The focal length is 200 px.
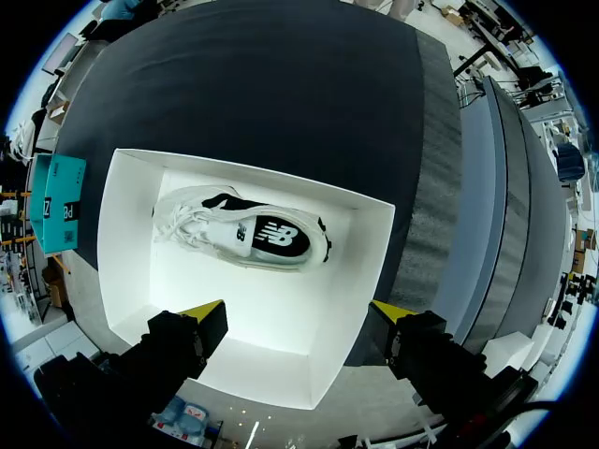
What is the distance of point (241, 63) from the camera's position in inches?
11.81

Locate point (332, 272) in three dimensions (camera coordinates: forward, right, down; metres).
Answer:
(0.326, 0.059, 0.074)

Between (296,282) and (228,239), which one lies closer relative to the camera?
(228,239)

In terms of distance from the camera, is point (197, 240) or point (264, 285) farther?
point (264, 285)

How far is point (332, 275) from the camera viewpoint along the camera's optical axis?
1.072ft

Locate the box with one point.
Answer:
(123,243)

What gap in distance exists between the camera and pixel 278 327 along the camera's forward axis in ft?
1.09

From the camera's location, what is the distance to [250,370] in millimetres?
265

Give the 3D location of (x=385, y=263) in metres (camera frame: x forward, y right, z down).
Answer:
(0.327, 0.156, 0.061)

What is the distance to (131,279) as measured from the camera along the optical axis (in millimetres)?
270

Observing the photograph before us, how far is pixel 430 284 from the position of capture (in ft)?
1.11

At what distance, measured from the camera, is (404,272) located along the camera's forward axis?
1.091 feet

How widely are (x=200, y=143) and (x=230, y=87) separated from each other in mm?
133

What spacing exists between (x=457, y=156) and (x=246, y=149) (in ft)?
1.48

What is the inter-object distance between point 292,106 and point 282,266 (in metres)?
0.28

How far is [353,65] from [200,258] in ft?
1.64

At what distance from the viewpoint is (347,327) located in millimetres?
216
